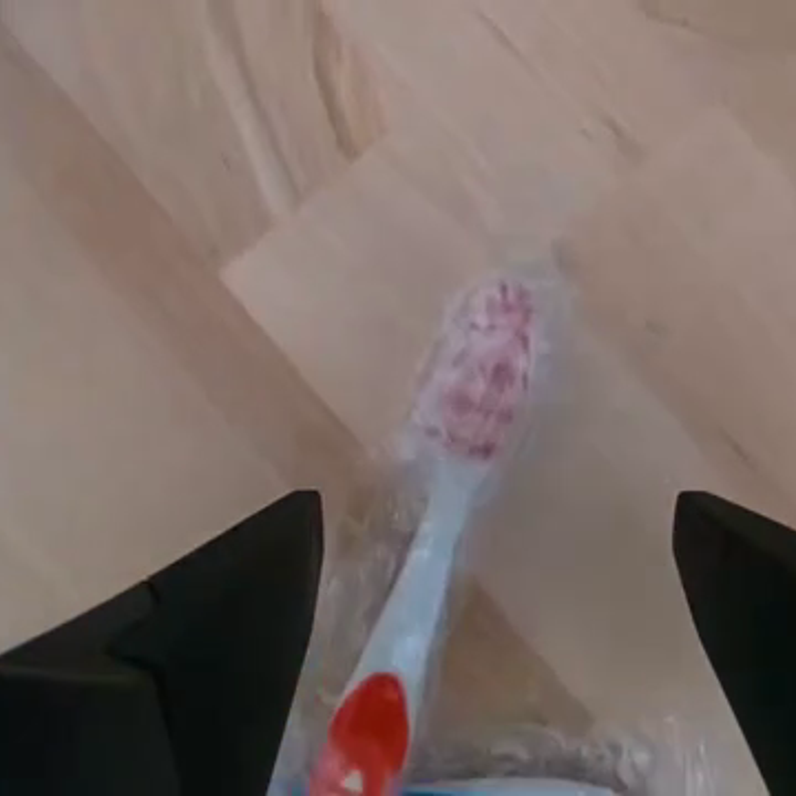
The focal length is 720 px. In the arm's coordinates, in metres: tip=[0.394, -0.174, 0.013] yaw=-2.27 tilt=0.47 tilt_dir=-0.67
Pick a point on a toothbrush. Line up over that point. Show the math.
Toothbrush: pixel (469, 405)
Where the gripper would land: (504, 528)
Error right in the picture ≈ -0.005 m
Error up in the picture ≈ 0.019 m
Picture right, in the arm's axes = (cos(yaw), sin(yaw)) = (cos(-2.27), sin(-2.27)) = (-0.644, -0.765)
Picture up, in the arm's axes = (-sin(yaw), cos(yaw)) = (0.765, -0.644)
Move = error right * picture right + error up * picture up = -0.005 * (-0.644, -0.765) + 0.019 * (0.765, -0.644) = (0.018, -0.008) m
New position = tip + move = (0.394, -0.174) + (0.018, -0.008) = (0.412, -0.182) m
Distance to move = sqrt(0.018^2 + (-0.008)^2) = 0.01970 m
Already lined up (within 0.02 m)? 0.01970 < 0.02, so yes
